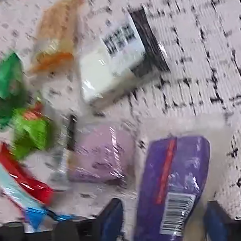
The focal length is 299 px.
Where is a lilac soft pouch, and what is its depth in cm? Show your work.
Location: (101, 159)
Edges: (74, 150), (134, 153)
Size in the image = √((134 − 74)² + (153 − 150)²) = 60 px
Real size ≈ 3.9 cm
Distance = focal length × real size / size in the image = 299 × 3.9 / 60 = 19.4 cm
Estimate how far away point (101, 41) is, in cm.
21.5
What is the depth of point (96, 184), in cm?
19.7
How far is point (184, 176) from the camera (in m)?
0.138
